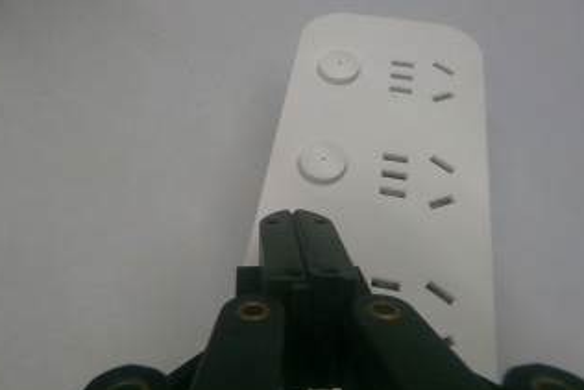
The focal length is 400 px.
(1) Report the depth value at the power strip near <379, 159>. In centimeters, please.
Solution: It's 12.5 cm away.
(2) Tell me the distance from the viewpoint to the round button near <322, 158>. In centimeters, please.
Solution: Depth: 12.4 cm.
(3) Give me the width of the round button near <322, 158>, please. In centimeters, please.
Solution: That'd be about 1.4 cm.
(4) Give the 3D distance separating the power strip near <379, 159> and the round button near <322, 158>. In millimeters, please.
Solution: Best guess: 18 mm.
